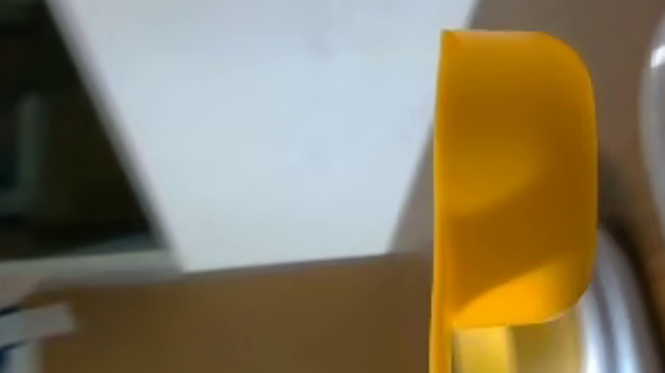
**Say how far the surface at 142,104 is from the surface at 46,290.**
A straight line from the surface at 142,104 to the surface at 46,290 would be 59.0 centimeters long.

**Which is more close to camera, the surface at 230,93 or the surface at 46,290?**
Between the surface at 46,290 and the surface at 230,93, the nearer to the camera turns out to be the surface at 230,93.

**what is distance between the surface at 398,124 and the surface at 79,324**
A string stretched from the surface at 398,124 to the surface at 79,324 would measure 67.5 centimeters.

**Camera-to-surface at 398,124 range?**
The camera is separated from the surface at 398,124 by 87.2 centimeters.

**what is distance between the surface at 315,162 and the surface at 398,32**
The surface at 315,162 and the surface at 398,32 are 27.5 centimeters apart.

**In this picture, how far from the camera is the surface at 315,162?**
The estimated depth of the surface at 315,162 from the camera is 94.3 centimeters.

